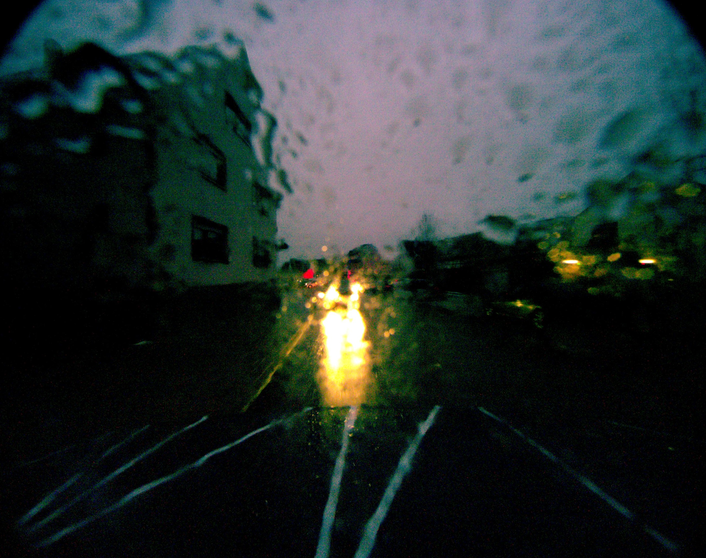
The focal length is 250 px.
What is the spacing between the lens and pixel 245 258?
36.0 ft

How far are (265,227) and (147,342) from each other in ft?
26.7

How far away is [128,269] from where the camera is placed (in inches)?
257

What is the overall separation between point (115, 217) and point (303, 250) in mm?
53603

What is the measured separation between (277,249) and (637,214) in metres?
27.6

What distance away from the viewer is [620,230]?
2061 centimetres

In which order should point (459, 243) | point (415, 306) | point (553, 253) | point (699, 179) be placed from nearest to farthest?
point (699, 179) → point (553, 253) → point (415, 306) → point (459, 243)

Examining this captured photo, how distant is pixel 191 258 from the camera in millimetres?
7617

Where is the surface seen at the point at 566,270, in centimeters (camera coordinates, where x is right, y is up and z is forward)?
(1018, 51, 1193)

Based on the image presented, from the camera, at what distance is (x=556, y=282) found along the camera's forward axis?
11763mm

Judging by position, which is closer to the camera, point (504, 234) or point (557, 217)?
point (557, 217)

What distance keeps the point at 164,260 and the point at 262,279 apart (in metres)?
5.98

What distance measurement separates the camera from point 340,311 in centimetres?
1504

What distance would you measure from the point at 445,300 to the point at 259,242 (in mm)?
12979

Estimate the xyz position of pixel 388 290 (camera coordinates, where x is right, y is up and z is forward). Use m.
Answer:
(3.83, -0.93, 27.48)

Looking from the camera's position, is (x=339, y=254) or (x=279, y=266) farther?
(x=339, y=254)

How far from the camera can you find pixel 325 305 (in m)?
17.0

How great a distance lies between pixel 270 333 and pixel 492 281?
15032 mm

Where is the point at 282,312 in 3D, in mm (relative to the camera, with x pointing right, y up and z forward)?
(-3666, -1547, 12574)

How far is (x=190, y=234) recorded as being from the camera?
7.61m

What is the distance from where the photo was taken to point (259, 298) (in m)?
12.0

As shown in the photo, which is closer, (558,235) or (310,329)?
(310,329)

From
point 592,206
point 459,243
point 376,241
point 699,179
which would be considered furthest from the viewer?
point 459,243
